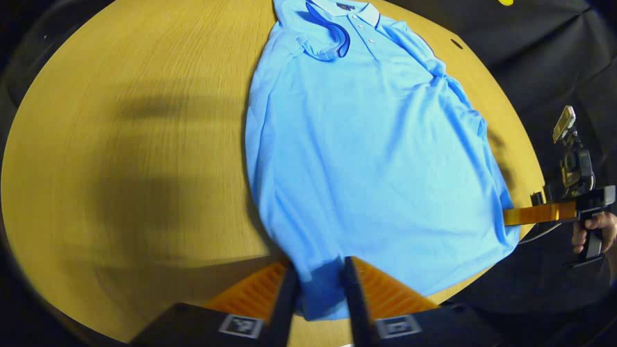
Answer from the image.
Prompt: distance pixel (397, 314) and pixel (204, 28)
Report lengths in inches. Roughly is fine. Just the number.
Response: 14

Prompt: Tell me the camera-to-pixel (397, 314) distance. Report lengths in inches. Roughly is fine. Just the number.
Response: 3

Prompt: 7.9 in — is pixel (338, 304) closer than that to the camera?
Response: Yes

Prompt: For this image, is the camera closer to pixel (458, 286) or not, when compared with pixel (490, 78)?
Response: Yes

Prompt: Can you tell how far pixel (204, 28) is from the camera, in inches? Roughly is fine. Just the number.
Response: 8

